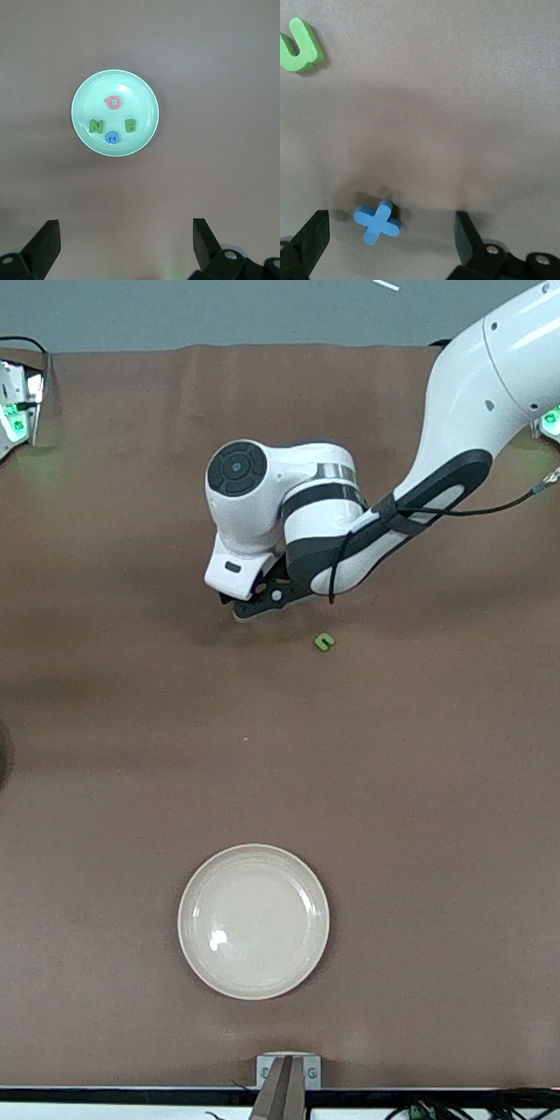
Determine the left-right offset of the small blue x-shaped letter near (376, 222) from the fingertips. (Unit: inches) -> 0.3 inches left
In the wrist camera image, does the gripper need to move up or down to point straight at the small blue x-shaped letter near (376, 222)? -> up
